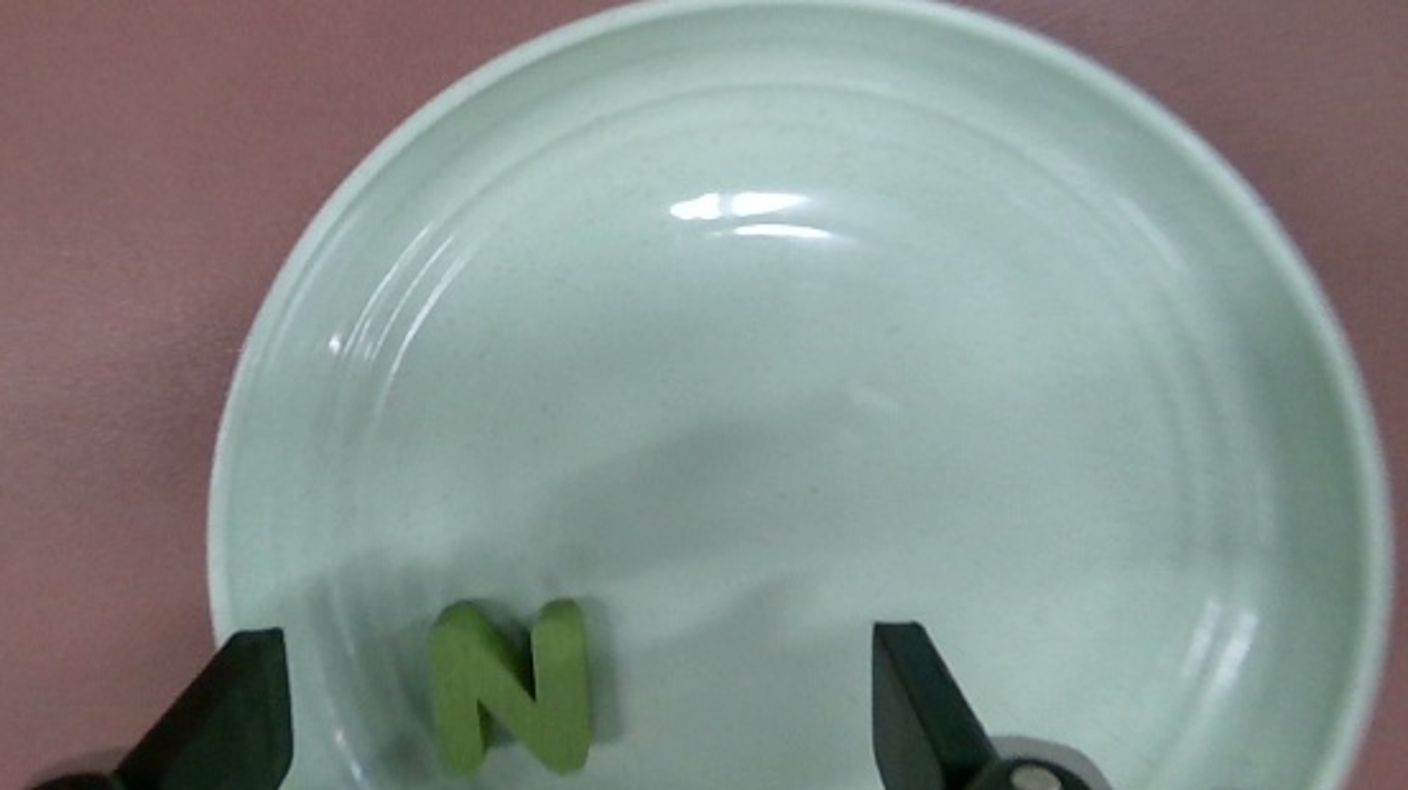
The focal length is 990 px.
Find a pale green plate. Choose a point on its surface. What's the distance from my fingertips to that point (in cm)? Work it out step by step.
Where the fingertips would meet: pixel (580, 643), depth ~ 16.4 cm
Pale green plate: pixel (973, 309), depth ~ 18.2 cm
Forward = object depth - fingertip depth = 18.2 - 16.4 = 1.8 cm
Right of the fingertips ~ 7.1 cm
Down from the fingertips ~ -5.5 cm
Distance = sqrt(forward**2 + right**2 + down**2) = sqrt(1.8**2 + 7.1**2 + (-5.5)**2) = 9.2 cm
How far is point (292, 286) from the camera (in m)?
0.17
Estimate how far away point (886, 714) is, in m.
0.14
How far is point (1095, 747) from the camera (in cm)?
18.6
